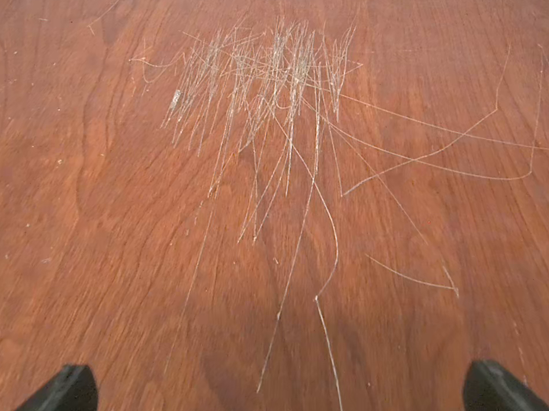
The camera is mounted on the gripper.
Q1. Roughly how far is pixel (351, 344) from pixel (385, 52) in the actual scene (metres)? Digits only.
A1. 0.194

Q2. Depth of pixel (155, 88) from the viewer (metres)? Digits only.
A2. 0.239

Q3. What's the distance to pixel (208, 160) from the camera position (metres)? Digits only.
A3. 0.211

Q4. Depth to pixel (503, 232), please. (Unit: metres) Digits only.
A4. 0.196

